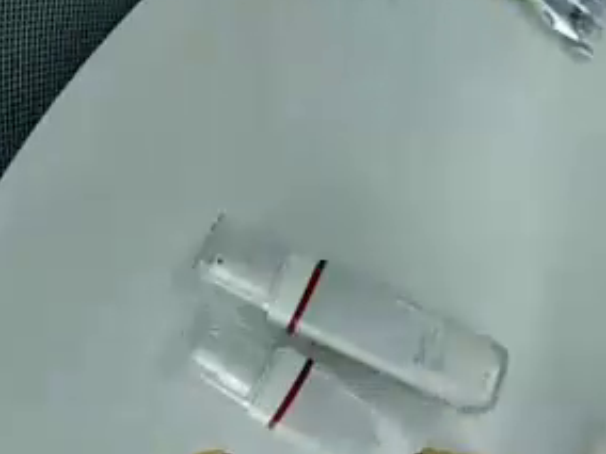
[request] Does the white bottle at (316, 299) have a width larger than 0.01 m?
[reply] yes
